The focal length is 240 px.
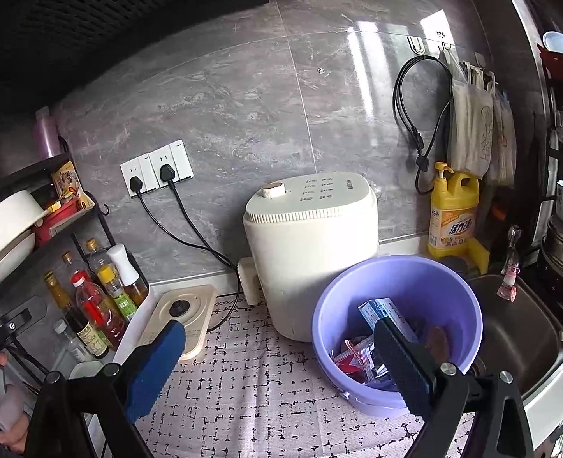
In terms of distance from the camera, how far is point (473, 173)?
1.348 ft

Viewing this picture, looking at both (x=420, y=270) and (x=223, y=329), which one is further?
(x=223, y=329)

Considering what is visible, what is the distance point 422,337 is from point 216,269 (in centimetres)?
49.4

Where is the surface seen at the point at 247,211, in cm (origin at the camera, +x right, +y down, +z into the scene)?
(-4.9, -2.6, 34.2)

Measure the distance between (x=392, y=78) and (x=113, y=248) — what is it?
2.532ft

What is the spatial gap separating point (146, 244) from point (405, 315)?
60.4cm

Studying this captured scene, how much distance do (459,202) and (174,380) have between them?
72.3cm

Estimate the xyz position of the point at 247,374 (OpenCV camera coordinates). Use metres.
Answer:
(-0.061, 0.255, 0.361)

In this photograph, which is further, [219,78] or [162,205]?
[162,205]

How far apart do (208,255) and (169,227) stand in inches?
4.78

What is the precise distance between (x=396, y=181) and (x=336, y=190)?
0.254 m

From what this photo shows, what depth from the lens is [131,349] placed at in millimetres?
437

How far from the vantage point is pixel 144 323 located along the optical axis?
1.691 ft

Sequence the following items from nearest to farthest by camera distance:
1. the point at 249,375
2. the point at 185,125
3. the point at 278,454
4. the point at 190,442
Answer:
the point at 278,454
the point at 190,442
the point at 249,375
the point at 185,125

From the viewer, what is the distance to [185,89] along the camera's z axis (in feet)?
1.354

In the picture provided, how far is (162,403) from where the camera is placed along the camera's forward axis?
312 mm

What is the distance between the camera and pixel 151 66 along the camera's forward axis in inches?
14.93

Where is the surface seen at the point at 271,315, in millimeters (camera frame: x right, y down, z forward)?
(-17, 157, 414)

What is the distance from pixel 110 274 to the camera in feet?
1.528

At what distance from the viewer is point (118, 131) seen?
17.03 inches

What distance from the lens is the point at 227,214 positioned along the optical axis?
1.757 feet

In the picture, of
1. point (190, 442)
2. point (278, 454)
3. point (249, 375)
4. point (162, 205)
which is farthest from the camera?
point (162, 205)

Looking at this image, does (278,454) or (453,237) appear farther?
(453,237)
